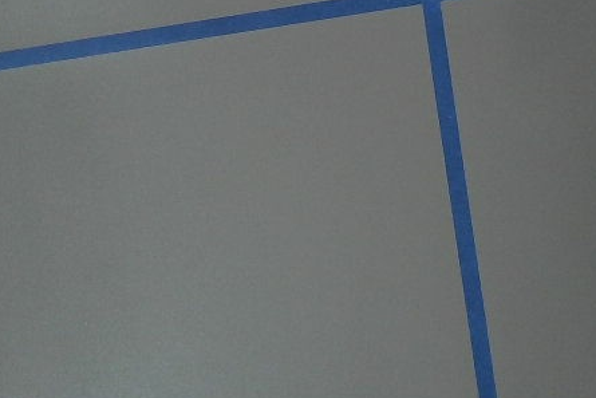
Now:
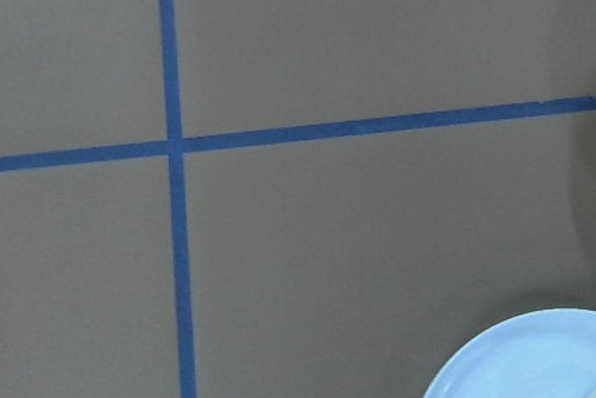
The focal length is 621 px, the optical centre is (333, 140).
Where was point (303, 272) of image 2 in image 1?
[590, 133]
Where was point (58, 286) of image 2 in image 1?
[304, 161]
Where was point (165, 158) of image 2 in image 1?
[419, 8]
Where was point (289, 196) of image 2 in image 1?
[571, 45]
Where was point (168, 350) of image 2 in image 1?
[437, 226]
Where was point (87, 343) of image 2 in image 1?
[344, 223]
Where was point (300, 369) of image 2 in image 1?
[590, 240]
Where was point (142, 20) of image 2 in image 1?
out of view
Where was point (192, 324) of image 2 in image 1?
[463, 197]
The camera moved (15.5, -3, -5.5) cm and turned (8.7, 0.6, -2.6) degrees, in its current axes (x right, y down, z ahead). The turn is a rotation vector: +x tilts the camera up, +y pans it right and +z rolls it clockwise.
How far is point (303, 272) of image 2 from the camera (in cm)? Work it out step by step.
Same point in image 1: (590, 133)
Lens distortion: small
With the camera's turn undone = (590, 133) rotated by (-8.7, -0.6, 2.6) degrees = (583, 239)
Parallax in x = 583 - 303 = 280 px
Pixels from centre = 583 - 333 = 250 px
Depth = (focal length * move right - pixels from centre * move ahead) / parallax = (621 * 15.5 - 250 * (-5.5)) / 280 = (9625.5 - (-1375)) / 280 = 11000.5 / 280 = 39.3 cm
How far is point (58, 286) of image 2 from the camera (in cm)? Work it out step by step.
Same point in image 1: (304, 161)
Lens distortion: small
With the camera's turn undone = (304, 161) rotated by (-8.7, -0.6, 2.6) degrees = (294, 255)
Parallax in x = 294 - 58 = 236 px
Pixels from centre = 294 - 333 = -39 px
Depth = (focal length * move right - pixels from centre * move ahead) / parallax = (621 * 15.5 - (-39) * (-5.5)) / 236 = (9625.5 - 214.5) / 236 = 9411 / 236 = 39.9 cm
